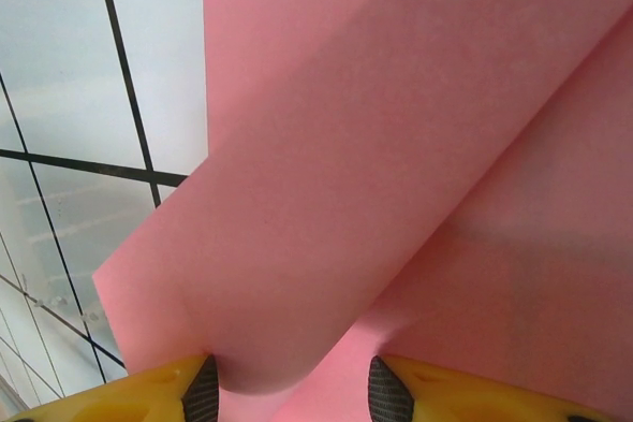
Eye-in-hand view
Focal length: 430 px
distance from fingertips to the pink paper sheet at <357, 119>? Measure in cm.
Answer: 5.8 cm.
